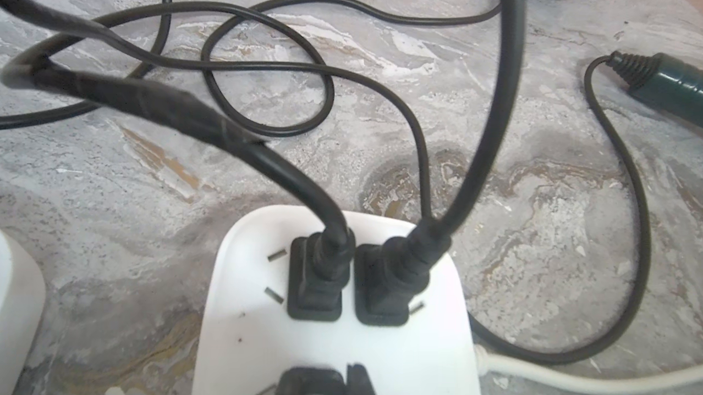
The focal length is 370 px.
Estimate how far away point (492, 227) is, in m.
0.199
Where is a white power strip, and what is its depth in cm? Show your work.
Pixel: (418, 358)
Edges: (203, 316), (477, 377)
Span in the image = √((477 − 203)² + (377 − 316)²) = 281 px
Real span ≈ 9.4 cm
Distance = focal length × real span ÷ span in the image = 370 × 9.4 ÷ 281 = 12.4 cm
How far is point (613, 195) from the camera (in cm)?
23.4
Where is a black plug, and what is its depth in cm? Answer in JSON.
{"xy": [319, 257], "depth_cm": 11.1}
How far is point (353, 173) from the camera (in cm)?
19.4
